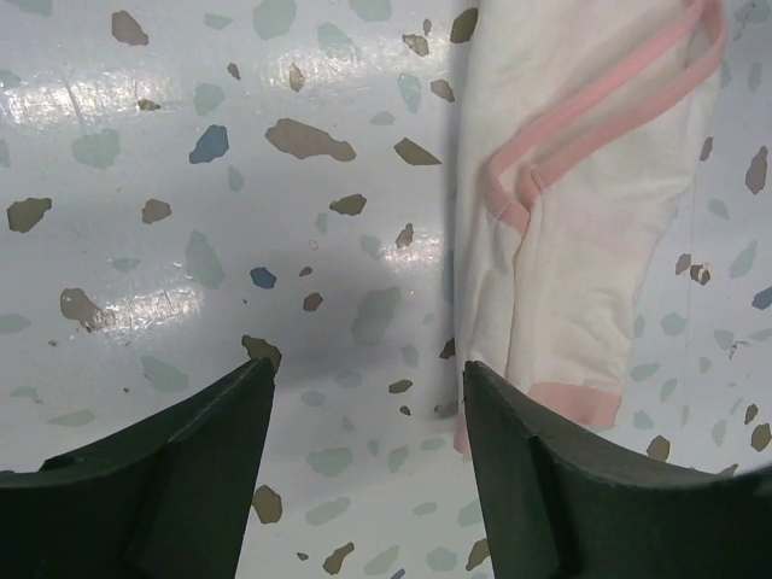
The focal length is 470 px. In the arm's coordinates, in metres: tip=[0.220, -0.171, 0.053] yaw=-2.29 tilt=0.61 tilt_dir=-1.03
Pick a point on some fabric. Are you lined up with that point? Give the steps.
Fabric: pixel (591, 93)
Going straight down, the gripper lands at: (349, 327)
Offset right in the picture: about 0.086 m
Offset up in the picture: about 0.089 m
Picture right, in the arm's axes = (cos(yaw), sin(yaw)) = (cos(-2.29), sin(-2.29)) = (-0.659, -0.752)
Picture up, in the arm's axes = (-sin(yaw), cos(yaw)) = (0.752, -0.659)
Move = offset right * picture right + offset up * picture up = 0.086 * (-0.659, -0.752) + 0.089 * (0.752, -0.659) = (0.010, -0.123) m
Goal = tip + move = (0.220, -0.171) + (0.010, -0.123) = (0.230, -0.294) m
Length of the move = sqrt(0.010^2 + (-0.123)^2) = 0.123 m
Lined up (within 0.02 m)? 0.123 >= 0.02, so no
